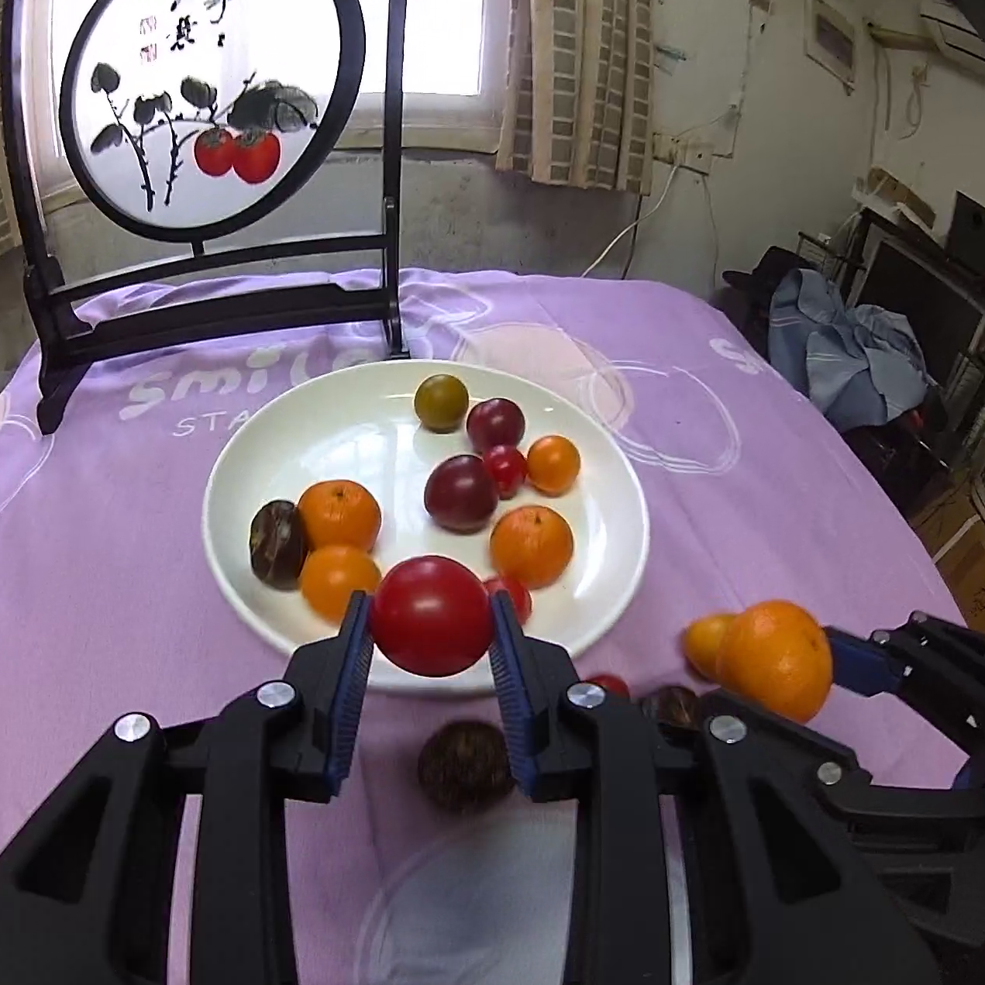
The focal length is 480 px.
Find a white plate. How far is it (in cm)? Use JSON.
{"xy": [347, 424], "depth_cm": 33.8}
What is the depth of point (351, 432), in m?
0.335
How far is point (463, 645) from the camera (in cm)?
10.7
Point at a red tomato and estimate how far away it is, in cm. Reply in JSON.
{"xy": [428, 609], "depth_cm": 10.7}
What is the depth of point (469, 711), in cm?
20.8
